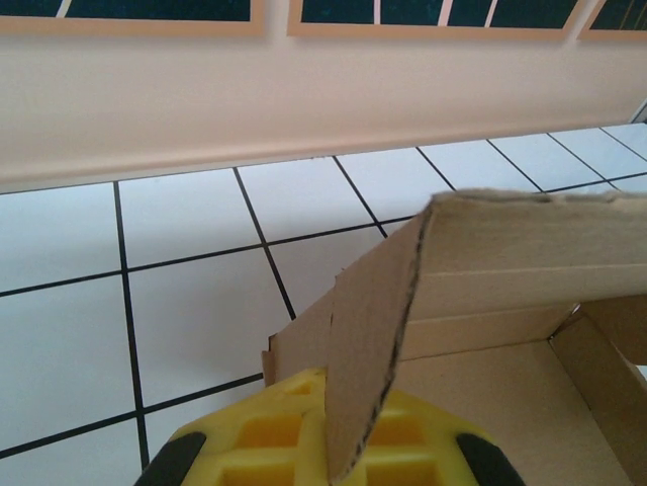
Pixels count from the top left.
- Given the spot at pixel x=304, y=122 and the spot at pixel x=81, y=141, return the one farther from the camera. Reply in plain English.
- Farther: the spot at pixel x=304, y=122
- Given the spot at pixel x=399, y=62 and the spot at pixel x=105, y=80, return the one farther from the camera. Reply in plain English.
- Farther: the spot at pixel x=399, y=62
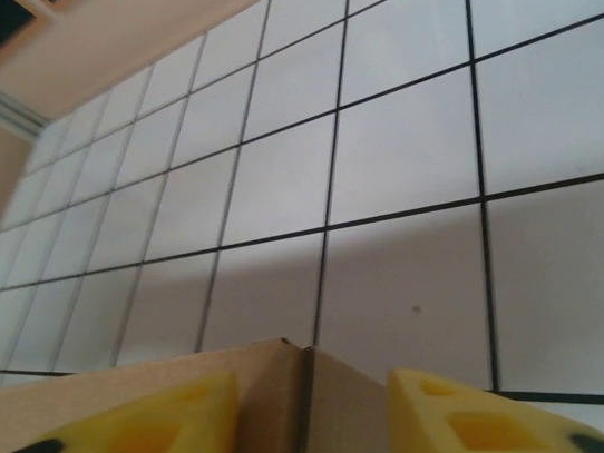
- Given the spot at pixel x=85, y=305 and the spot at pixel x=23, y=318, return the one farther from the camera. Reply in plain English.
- Farther: the spot at pixel x=23, y=318
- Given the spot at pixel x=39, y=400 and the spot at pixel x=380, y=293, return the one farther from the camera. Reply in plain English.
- Farther: the spot at pixel x=380, y=293
